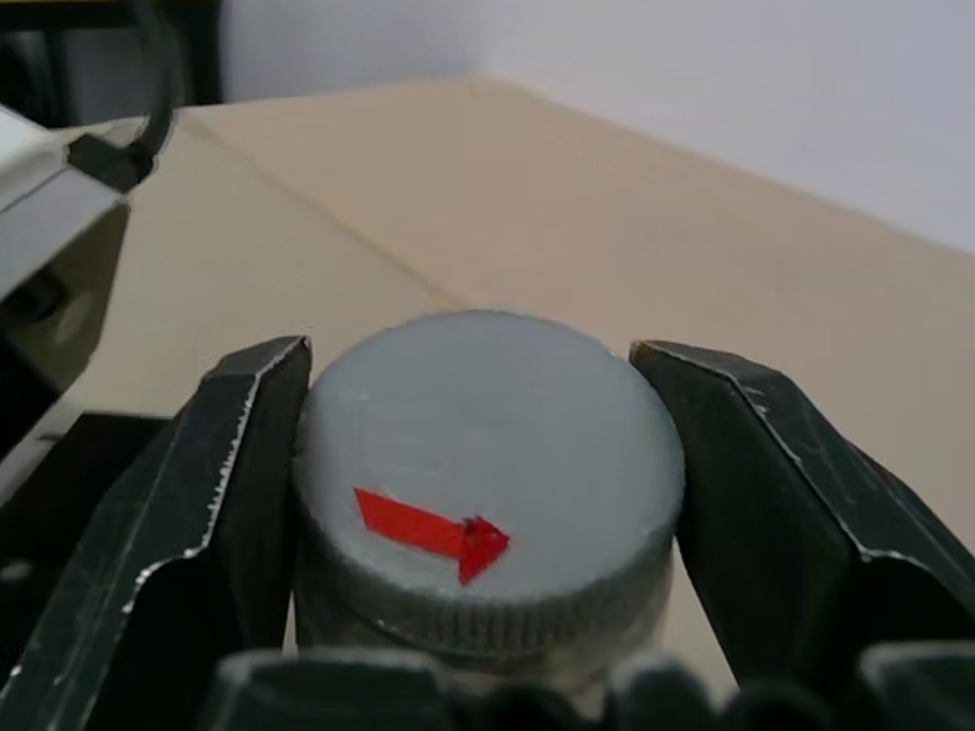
Query: how wide would u say the grey lid is
In centimetres, please. Just the number.
Result: 4.2
Query: How far into the scene is the grey lid, counting from the camera? In centimetres, please. Just the number.
Result: 8.5
